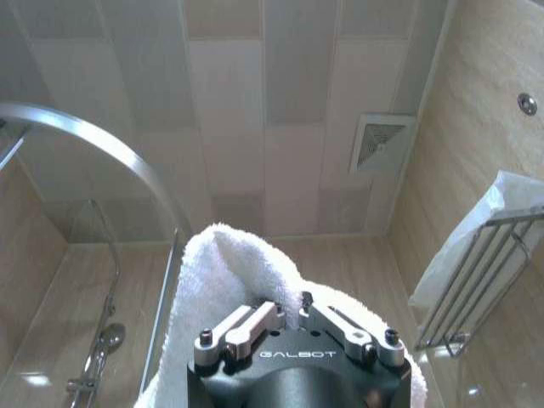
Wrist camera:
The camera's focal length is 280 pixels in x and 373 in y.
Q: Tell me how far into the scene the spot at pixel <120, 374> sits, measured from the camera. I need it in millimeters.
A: About 1240 mm.
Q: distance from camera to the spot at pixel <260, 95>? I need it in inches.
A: About 47 in.
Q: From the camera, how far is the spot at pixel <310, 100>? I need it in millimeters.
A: About 1226 mm.
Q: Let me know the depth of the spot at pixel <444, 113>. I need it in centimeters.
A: About 113 cm.
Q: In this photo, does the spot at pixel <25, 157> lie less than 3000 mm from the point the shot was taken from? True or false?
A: True.
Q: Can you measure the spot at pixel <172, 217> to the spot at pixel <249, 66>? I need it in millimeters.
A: About 548 mm.
